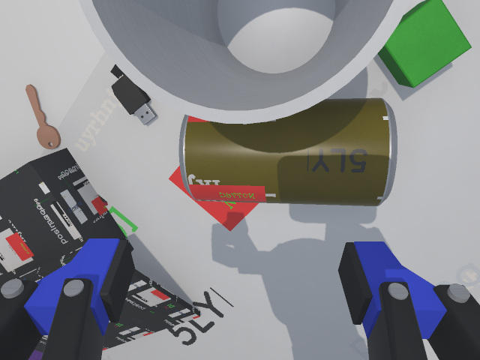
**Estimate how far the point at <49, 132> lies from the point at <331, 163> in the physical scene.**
~22.8cm

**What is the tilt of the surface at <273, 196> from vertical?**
~51 deg

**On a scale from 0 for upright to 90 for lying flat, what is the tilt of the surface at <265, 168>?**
~89 deg

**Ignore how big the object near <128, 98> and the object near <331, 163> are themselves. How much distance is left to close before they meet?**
~3.7cm

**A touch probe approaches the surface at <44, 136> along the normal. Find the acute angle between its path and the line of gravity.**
~0 deg

